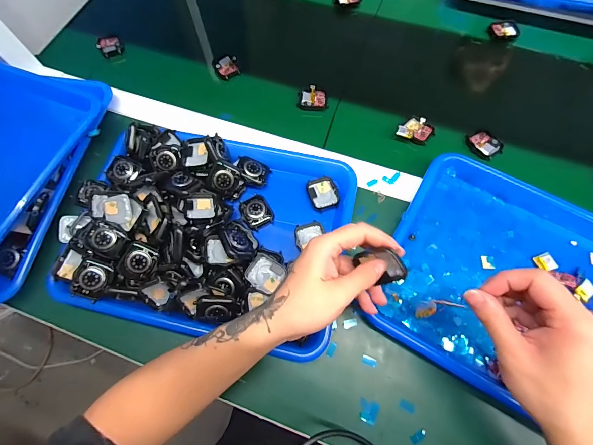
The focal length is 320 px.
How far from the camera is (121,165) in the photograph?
15.90 inches

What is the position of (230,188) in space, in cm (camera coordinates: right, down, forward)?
(-8.5, -4.4, 40.6)

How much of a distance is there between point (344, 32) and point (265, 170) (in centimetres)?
35.8

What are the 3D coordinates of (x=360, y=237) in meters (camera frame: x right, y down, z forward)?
(0.056, 0.013, 0.278)

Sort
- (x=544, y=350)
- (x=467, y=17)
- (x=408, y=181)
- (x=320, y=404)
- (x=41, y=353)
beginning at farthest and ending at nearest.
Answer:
1. (x=41, y=353)
2. (x=467, y=17)
3. (x=408, y=181)
4. (x=320, y=404)
5. (x=544, y=350)

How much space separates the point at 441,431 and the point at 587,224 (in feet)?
1.018

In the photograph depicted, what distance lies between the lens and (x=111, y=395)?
0.992ft

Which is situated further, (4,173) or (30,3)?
(30,3)

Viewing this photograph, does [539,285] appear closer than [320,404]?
Yes

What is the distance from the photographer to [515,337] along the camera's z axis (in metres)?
0.244

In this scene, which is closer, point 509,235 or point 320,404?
point 320,404

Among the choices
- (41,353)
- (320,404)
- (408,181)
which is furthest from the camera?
(41,353)

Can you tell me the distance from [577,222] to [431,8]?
1.478 feet

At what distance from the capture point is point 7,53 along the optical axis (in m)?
0.467

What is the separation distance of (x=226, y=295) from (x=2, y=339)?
1239 mm

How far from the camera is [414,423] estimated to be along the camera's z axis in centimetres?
33.4

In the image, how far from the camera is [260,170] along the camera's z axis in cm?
42.2

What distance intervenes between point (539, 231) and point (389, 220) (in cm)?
18.7

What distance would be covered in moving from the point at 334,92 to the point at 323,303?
522 millimetres

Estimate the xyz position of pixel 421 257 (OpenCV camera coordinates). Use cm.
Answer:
(15.4, 4.2, 38.8)

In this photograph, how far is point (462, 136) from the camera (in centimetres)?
45.7

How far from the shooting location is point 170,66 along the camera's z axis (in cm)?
66.3

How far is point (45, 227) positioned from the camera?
39.4cm
